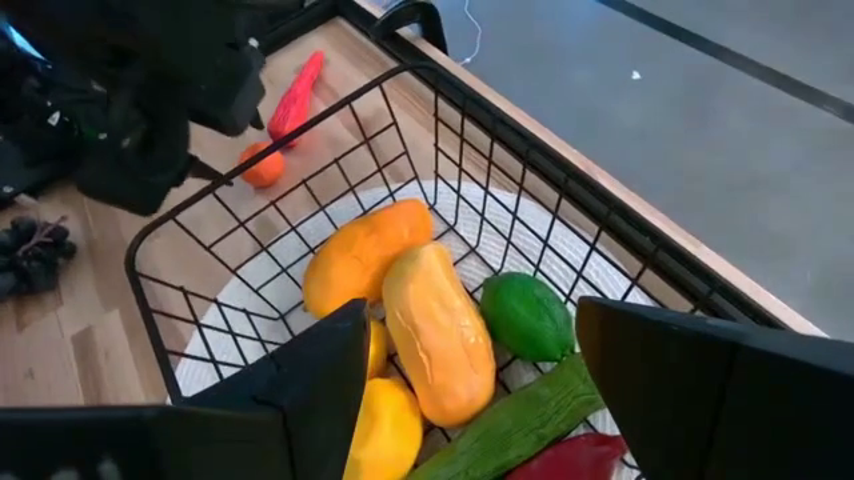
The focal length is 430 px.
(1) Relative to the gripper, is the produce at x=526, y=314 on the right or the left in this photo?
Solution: right
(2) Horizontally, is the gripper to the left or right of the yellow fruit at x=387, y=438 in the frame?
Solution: right
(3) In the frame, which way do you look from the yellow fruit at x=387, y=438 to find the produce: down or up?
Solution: up
